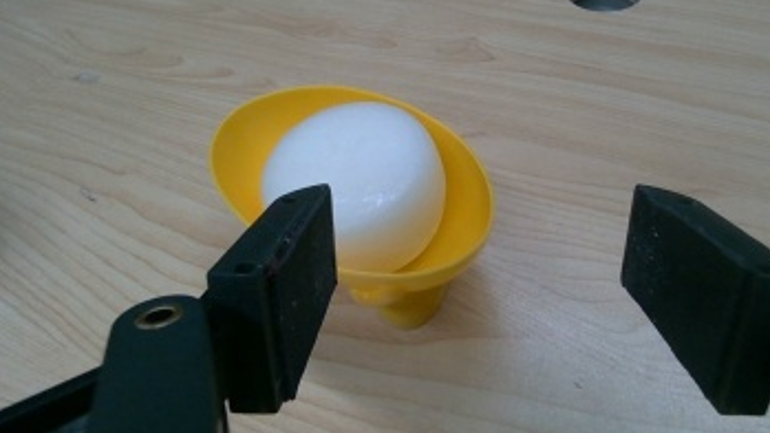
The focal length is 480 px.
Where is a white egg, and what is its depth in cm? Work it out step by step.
Position in the image: (360, 149)
Edges: (299, 125), (432, 238)
Apparent size = sqrt((432 - 299)^2 + (238 - 125)^2) = 175 px
Real size ≈ 6.6 cm
Distance = focal length * real size / apparent size = 480 * 6.6 / 175 = 18.1 cm
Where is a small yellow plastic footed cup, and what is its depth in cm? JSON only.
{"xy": [404, 292], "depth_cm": 15.9}
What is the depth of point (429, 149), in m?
0.17
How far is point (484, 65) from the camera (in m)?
0.29
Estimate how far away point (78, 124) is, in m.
0.31
